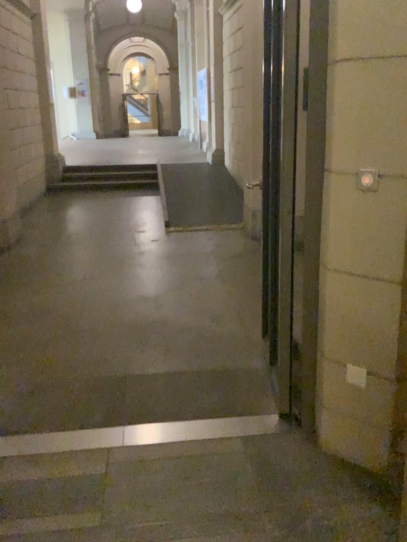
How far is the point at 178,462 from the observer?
237 centimetres

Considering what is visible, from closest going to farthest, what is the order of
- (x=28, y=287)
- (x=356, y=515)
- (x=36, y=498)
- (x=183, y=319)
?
1. (x=356, y=515)
2. (x=36, y=498)
3. (x=183, y=319)
4. (x=28, y=287)

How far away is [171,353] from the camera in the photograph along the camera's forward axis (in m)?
3.43

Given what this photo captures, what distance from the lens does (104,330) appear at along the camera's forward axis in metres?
3.78

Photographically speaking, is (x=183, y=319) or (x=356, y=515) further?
(x=183, y=319)

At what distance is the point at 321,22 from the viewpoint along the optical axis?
2.00 metres

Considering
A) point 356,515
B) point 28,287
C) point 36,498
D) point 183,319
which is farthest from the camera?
point 28,287

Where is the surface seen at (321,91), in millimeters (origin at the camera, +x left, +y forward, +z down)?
(-454, 2050, -693)

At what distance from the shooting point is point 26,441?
99.8 inches

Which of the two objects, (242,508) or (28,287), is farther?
(28,287)

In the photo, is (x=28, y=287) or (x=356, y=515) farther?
(x=28, y=287)

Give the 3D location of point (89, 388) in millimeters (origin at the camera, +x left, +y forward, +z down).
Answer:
(617, 2993, 638)

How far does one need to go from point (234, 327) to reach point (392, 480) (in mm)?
1763

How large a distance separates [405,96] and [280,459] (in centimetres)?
156

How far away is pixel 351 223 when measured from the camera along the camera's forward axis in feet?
6.83

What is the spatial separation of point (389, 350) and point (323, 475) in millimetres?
607

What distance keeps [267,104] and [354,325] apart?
135cm

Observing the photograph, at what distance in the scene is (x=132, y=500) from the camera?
2167 millimetres

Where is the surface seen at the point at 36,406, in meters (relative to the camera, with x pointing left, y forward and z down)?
(0.86, 2.84, 0.69)

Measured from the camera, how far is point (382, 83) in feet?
6.14

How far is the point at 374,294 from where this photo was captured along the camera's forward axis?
2.09 m

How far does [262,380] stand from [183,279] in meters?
1.90

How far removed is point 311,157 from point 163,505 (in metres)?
1.48
